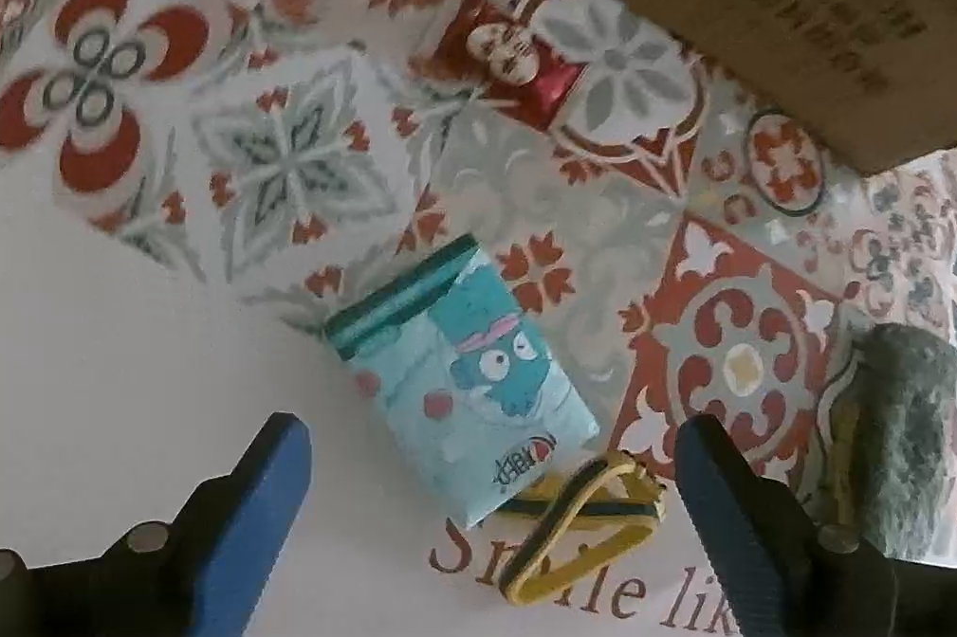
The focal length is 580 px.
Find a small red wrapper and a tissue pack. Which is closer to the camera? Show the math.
Small red wrapper: at (514, 58), depth ≈ 19.6 cm
Tissue pack: at (465, 389), depth ≈ 15.9 cm
Comparison: 15.9 < 19.6
Answer: tissue pack
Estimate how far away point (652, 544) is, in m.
0.19
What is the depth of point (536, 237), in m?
0.20
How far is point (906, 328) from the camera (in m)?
0.22
